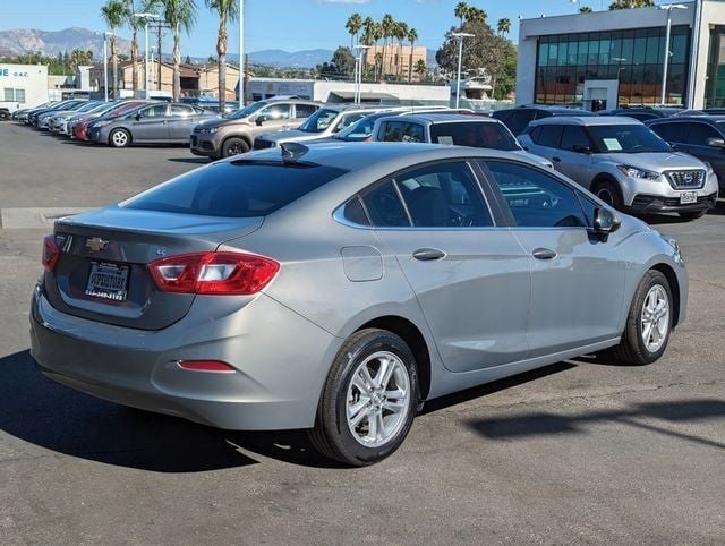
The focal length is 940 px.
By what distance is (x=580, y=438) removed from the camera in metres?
5.27

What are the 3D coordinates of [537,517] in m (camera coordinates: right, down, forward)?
(0.79, 1.10, 4.23)

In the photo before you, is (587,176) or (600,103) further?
(600,103)

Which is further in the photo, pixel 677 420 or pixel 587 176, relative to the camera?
pixel 587 176

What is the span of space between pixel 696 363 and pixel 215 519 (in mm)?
4158

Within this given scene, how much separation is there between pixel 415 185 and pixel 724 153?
44.4 feet

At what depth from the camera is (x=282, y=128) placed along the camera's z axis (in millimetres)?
27531

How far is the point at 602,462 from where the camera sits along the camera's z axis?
4906mm

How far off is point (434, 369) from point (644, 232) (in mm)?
2371

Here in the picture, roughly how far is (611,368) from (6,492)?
4.17 m

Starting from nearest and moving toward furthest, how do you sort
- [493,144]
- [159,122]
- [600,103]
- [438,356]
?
[438,356] → [493,144] → [159,122] → [600,103]

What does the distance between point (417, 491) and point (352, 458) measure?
1.24 feet

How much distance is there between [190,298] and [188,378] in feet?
1.19

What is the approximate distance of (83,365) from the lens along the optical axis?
455cm

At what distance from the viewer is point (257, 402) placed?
4289mm

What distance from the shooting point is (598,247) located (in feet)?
19.9

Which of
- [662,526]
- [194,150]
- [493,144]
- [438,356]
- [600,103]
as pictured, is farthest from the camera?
[600,103]

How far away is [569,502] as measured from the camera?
14.4 ft

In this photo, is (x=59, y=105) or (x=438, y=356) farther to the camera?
(x=59, y=105)

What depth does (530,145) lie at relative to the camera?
17.2 meters

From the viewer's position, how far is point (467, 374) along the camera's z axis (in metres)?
5.30

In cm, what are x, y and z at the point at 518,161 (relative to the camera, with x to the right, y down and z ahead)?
(97, -69, 584)

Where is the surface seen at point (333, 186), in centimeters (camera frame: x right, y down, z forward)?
(-15, -45, 486)
